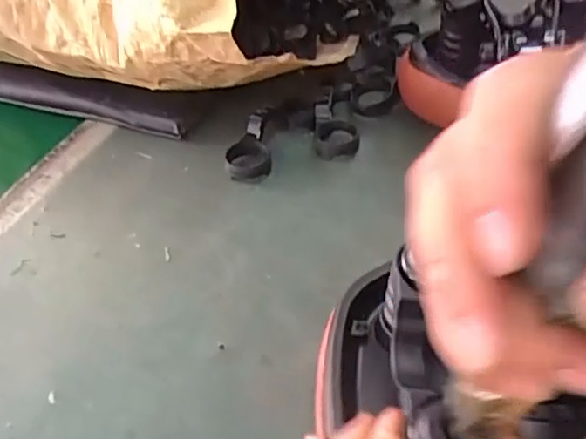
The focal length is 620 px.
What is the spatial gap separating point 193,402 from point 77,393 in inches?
2.98

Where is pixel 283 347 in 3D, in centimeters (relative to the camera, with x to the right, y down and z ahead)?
(-0.6, 8.6, 41.5)

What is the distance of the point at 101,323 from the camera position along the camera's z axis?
1.434ft

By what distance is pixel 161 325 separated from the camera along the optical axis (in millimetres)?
433

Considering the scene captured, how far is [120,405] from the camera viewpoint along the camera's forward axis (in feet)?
1.275

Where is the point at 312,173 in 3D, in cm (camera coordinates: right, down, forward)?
(1.7, -4.0, 54.9)

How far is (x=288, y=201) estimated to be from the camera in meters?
0.526

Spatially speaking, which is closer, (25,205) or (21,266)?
(21,266)

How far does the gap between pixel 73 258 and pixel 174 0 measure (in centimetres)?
21.0

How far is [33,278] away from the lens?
470mm

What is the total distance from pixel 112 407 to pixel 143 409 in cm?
2.1

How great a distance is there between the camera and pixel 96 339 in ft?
1.401

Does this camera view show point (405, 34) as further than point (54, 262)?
Yes

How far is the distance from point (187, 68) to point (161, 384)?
0.243 metres

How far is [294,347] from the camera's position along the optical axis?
416 millimetres

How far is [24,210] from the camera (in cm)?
52.8

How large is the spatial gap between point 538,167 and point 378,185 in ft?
1.299

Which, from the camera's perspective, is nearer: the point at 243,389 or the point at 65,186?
the point at 243,389

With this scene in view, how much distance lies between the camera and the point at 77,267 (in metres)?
0.477

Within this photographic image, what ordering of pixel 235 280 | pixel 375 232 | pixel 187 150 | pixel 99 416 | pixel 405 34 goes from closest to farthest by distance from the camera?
1. pixel 99 416
2. pixel 235 280
3. pixel 375 232
4. pixel 187 150
5. pixel 405 34

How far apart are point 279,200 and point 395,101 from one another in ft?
0.534

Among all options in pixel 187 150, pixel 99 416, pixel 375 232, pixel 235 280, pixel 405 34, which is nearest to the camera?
pixel 99 416

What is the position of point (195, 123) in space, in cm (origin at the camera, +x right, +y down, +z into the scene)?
(-9.2, -9.1, 58.8)
